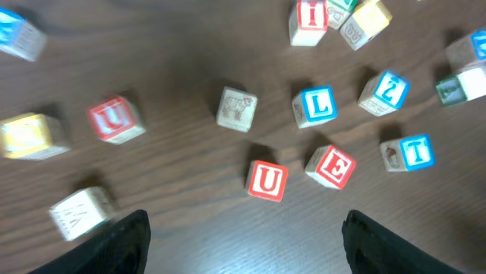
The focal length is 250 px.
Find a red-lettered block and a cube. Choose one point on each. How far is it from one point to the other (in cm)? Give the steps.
Red-lettered block: pixel (267, 175), depth ≈ 21.6 cm
Cube: pixel (314, 107), depth ≈ 23.0 cm
Gap across the image ≈ 7.6 cm
Depth gap = 23.0 - 21.6 = 1.4 cm
Total distance = sqrt(gap across the image^2 + depth gap^2) = sqrt(7.6^2 + 1.4^2) = 7.7 cm
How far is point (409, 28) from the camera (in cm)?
29.0
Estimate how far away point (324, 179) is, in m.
0.222
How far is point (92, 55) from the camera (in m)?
0.244
